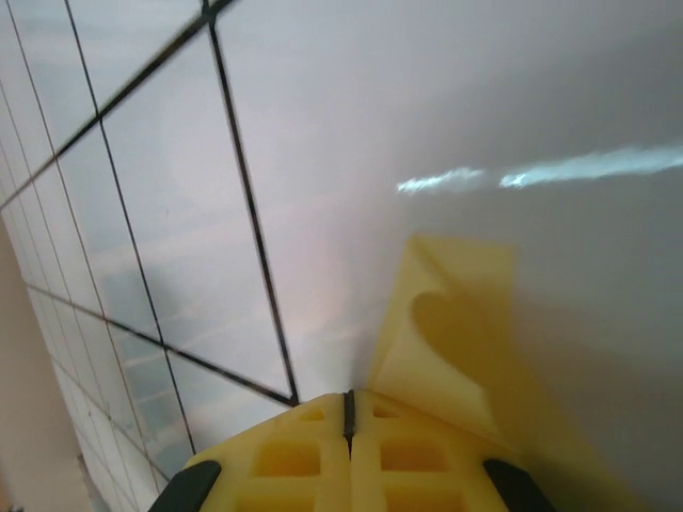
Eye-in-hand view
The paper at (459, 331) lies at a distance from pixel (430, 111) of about 3.5 centimeters.
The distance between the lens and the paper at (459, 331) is 7.0 centimeters.
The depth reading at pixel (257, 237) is 10.7 centimeters.
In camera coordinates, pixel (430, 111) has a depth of 6.3 centimeters.
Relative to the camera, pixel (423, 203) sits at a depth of 6.9 centimeters.
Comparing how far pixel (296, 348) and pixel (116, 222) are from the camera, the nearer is pixel (296, 348).
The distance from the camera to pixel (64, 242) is 29.0 centimeters.
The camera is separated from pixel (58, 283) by 35.5 centimeters.
